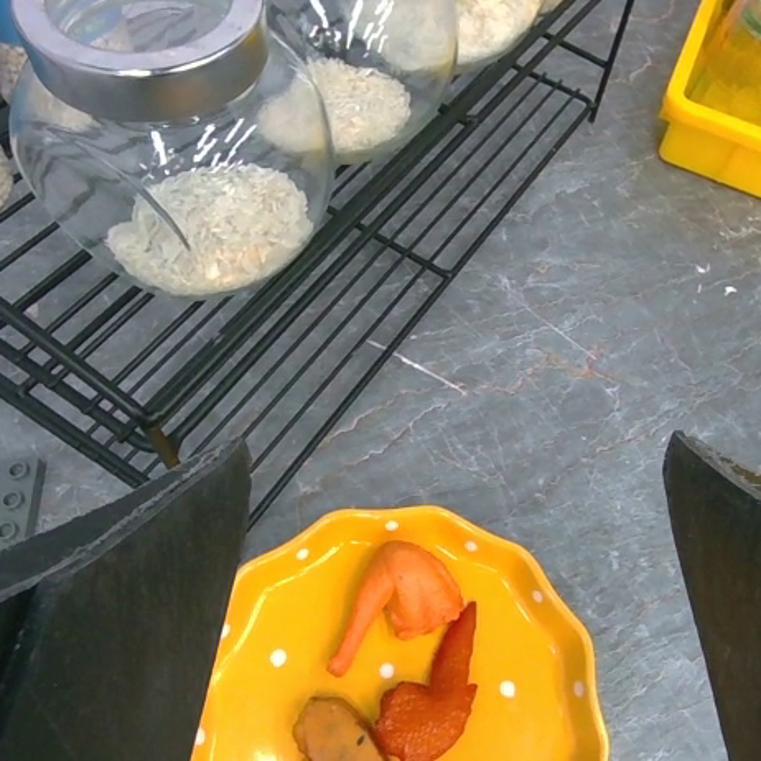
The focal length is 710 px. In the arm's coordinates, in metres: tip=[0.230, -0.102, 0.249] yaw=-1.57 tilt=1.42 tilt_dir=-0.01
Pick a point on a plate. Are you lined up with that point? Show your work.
Plate: pixel (419, 662)
Where the gripper would land, going straight down: (405, 649)
Offset right in the picture ≈ 0.006 m
Offset up in the picture ≈ -0.005 m
Picture right, in the arm's axes = (cos(yaw), sin(yaw)) = (cos(-1.57), sin(-1.57)) = (0.001, -1.000)
Picture up, in the arm's axes = (-sin(yaw), cos(yaw)) = (1.000, 0.001)
Move = offset right × picture right + offset up × picture up = 0.006 × (0.001, -1.000) + (-0.005) × (1.000, 0.001) = (-0.005, -0.006) m
Goal = tip + move = (0.230, -0.102) + (-0.005, -0.006) = (0.225, -0.108) m
Length of the move = √((-0.005)² + (-0.006)²) = 0.008 m
Lined up (within 0.02 m)? 0.008 < 0.02, so yes
